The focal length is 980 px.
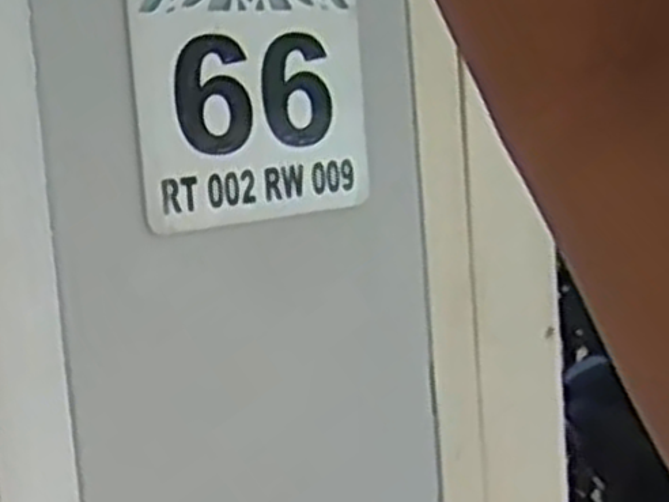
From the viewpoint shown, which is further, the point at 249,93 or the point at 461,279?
the point at 461,279

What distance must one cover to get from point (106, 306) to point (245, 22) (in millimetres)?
163

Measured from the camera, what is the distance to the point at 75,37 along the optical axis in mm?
444

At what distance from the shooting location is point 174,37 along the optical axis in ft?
1.572

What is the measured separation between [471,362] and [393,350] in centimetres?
6.2

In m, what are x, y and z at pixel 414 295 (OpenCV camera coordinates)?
(0.045, 0.027, 0.616)

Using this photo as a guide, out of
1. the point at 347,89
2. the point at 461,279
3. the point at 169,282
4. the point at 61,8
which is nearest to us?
the point at 61,8

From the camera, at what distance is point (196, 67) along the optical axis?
19.33 inches

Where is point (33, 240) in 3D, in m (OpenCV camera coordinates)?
(-0.137, -0.005, 0.433)

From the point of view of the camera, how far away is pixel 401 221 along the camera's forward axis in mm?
601

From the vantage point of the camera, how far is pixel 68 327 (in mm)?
449

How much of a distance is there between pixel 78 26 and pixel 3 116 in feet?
0.189

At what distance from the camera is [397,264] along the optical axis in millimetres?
604

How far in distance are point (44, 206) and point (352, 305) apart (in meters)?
0.227

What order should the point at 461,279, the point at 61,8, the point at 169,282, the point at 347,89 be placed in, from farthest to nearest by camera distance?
the point at 461,279
the point at 347,89
the point at 169,282
the point at 61,8

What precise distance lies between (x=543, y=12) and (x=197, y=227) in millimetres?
239

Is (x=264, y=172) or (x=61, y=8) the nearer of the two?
(x=61, y=8)

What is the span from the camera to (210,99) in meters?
0.497

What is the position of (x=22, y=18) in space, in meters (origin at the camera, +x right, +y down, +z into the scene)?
(-0.140, -0.105, 0.426)

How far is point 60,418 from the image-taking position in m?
0.446

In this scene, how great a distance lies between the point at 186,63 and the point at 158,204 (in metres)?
0.072

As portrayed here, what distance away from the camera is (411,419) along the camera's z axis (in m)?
0.632

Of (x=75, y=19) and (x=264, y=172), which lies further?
(x=264, y=172)
